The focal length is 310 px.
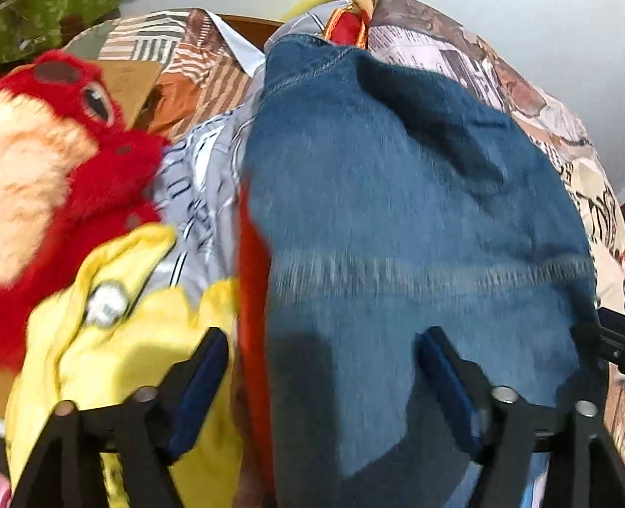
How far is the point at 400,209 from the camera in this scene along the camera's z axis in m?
0.125

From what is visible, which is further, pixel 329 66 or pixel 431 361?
pixel 329 66

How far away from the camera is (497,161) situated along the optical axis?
143 millimetres

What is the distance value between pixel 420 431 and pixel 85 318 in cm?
19.1

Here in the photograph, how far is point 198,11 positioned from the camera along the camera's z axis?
442 mm

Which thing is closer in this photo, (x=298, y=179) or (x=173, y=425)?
(x=173, y=425)

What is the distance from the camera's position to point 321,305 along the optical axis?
0.316 feet

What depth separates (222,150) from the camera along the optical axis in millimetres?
262

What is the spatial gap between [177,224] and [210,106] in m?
0.296

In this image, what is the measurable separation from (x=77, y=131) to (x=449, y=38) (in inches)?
15.34

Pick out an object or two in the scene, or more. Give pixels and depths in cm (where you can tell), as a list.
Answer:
- orange cloth (254, 331): 13.7 cm
- yellow plush (123, 331): 15.5 cm
- red plush (17, 190)
- jeans (400, 230)

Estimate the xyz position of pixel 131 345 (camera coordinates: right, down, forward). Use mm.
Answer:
(-103, 51, 148)

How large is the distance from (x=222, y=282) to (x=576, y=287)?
225 mm

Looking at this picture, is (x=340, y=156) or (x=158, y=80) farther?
(x=158, y=80)

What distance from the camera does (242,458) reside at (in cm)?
12.9

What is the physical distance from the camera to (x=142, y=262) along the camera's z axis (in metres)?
0.192

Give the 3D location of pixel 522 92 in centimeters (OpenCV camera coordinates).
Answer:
(35.0, -27.4, 37.9)

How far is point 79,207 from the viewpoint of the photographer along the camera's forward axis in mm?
174
